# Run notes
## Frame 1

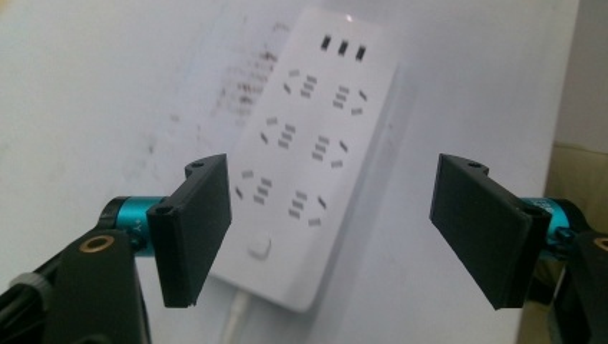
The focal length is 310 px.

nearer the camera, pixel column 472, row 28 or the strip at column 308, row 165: strip at column 308, row 165
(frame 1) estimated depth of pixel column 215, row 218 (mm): 97
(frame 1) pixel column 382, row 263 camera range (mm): 217
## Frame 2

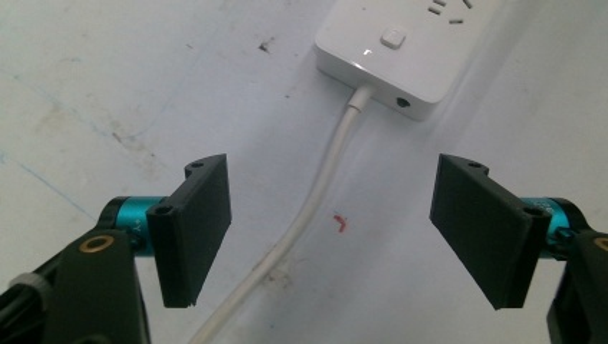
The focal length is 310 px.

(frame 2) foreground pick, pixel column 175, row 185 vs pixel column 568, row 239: pixel column 568, row 239
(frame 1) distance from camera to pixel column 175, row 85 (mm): 266
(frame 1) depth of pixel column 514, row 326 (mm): 203
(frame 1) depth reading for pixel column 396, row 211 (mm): 227
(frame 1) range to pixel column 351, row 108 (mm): 222
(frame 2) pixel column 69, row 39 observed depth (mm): 248
